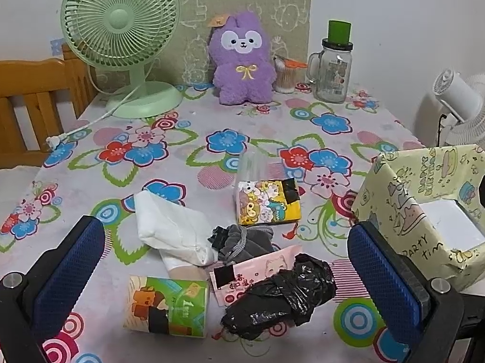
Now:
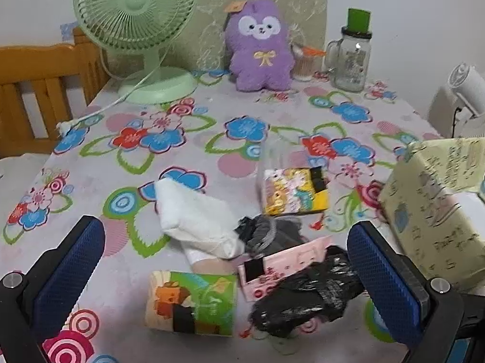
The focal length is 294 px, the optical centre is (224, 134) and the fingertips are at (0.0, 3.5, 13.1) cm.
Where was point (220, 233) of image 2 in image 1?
[194, 241]
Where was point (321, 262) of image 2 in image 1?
[289, 269]
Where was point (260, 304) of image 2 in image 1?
[231, 308]
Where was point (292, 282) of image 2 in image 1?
[259, 288]
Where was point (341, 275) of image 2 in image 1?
[307, 282]
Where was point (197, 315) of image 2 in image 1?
[170, 317]
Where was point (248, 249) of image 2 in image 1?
[221, 257]
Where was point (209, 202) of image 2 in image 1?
[185, 212]
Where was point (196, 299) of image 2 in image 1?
[170, 302]
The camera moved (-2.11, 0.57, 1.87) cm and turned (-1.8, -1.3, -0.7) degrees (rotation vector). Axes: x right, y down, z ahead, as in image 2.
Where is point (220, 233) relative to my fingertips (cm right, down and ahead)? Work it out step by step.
In image 1: (194, 241)
Lens distortion: too large to triangulate
Depth ≈ 25.8 cm
Right of the camera ≈ -0.3 cm
Down from the camera ≈ 9.0 cm
Offset = (right, down, depth) - fingertips = (-0.3, 9.0, 25.8) - (0.0, 3.5, 13.1) = (-0.3, 5.5, 12.7) cm
Would closing now pinch that exact spot? no
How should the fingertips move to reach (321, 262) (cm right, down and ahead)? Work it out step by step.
In image 1: (289, 269)
Lens distortion: too large to triangulate
Depth ≈ 23.8 cm
Right of the camera ≈ 8.8 cm
Down from the camera ≈ 11.5 cm
Offset = (right, down, depth) - fingertips = (8.8, 11.5, 23.8) - (0.0, 3.5, 13.1) = (8.8, 8.0, 10.7) cm
Would closing now pinch that exact spot? no
